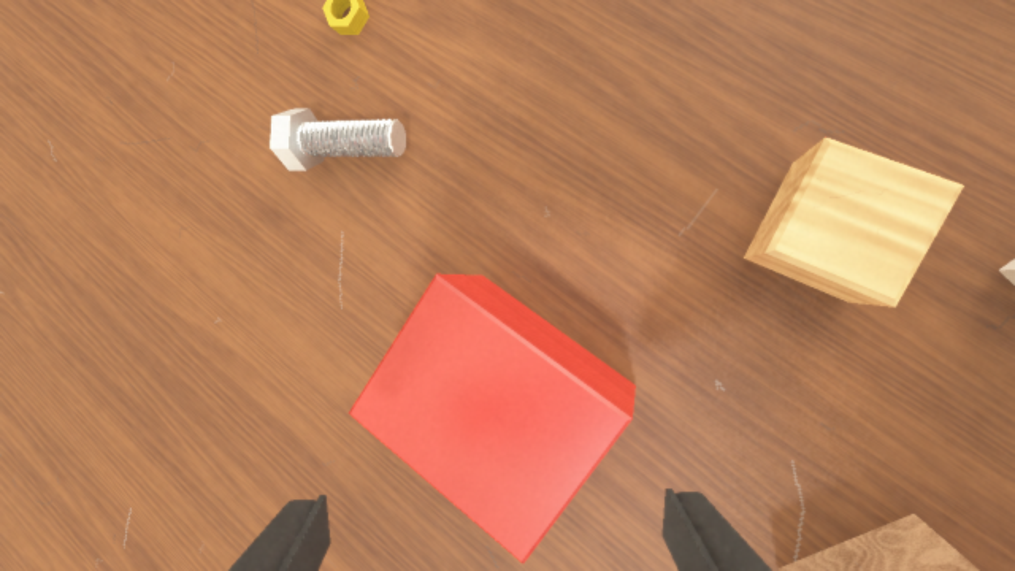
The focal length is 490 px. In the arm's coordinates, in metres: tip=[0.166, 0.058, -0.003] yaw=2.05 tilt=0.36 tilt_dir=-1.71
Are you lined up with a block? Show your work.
Block: pixel (495, 408)
Where the gripper would land: (530, 463)
Gap right in the picture: about -0.009 m
Gap up in the picture: about 0.013 m
Picture right, in the arm's axes = (cos(yaw), sin(yaw)) = (cos(2.05), sin(2.05)) = (-0.461, 0.887)
Picture up, in the arm's axes = (-sin(yaw), cos(yaw)) = (-0.887, -0.461)
Move = gap right * picture right + gap up * picture up = -0.009 * (-0.461, 0.887) + 0.013 * (-0.887, -0.461) = (-0.007, -0.014) m
Goal = tip + move = (0.166, 0.058) + (-0.007, -0.014) = (0.159, 0.044) m
Distance to move = sqrt((-0.007)^2 + (-0.014)^2) = 0.016 m
Lined up (within 0.02 m)? 0.016 < 0.02, so yes
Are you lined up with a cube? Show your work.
Cube: pixel (852, 222)
Where the gripper would land: (530, 463)
Gap right in the picture: about 0.072 m
Gap up in the picture: about 0.057 m
Picture right, in the arm's axes = (cos(yaw), sin(yaw)) = (cos(2.05), sin(2.05)) = (-0.461, 0.887)
Picture up, in the arm's axes = (-sin(yaw), cos(yaw)) = (-0.887, -0.461)
Move = gap right * picture right + gap up * picture up = 0.072 * (-0.461, 0.887) + 0.057 * (-0.887, -0.461) = (-0.084, 0.038) m
Goal = tip + move = (0.166, 0.058) + (-0.084, 0.038) = (0.082, 0.096) m
Distance to move = sqrt((-0.084)^2 + 0.038^2) = 0.092 m
Lined up (within 0.02 m)? 0.092 >= 0.02, so no
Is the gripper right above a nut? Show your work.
Nut: pixel (351, 21)
Where the gripper would land: (530, 463)
Gap right in the picture: about -0.071 m
Gap up in the picture: about 0.135 m
Picture right, in the arm's axes = (cos(yaw), sin(yaw)) = (cos(2.05), sin(2.05)) = (-0.461, 0.887)
Picture up, in the arm's axes = (-sin(yaw), cos(yaw)) = (-0.887, -0.461)
Move = gap right * picture right + gap up * picture up = -0.071 * (-0.461, 0.887) + 0.135 * (-0.887, -0.461) = (-0.087, -0.125) m
Goal = tip + move = (0.166, 0.058) + (-0.087, -0.125) = (0.079, -0.067) m
Distance to move = sqrt((-0.087)^2 + (-0.125)^2) = 0.152 m
Lined up (within 0.02 m)? 0.152 >= 0.02, so no
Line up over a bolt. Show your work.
Bolt: pixel (332, 138)
Where the gripper would land: (530, 463)
Gap right in the picture: about -0.074 m
Gap up in the picture: about 0.092 m
Picture right, in the arm's axes = (cos(yaw), sin(yaw)) = (cos(2.05), sin(2.05)) = (-0.461, 0.887)
Picture up, in the arm's axes = (-sin(yaw), cos(yaw)) = (-0.887, -0.461)
Move = gap right * picture right + gap up * picture up = -0.074 * (-0.461, 0.887) + 0.092 * (-0.887, -0.461) = (-0.047, -0.108) m
Goal = tip + move = (0.166, 0.058) + (-0.047, -0.108) = (0.119, -0.050) m
Distance to move = sqrt((-0.047)^2 + (-0.108)^2) = 0.118 m
Lined up before moving (within 0.02 m)? 0.118 >= 0.02, so no
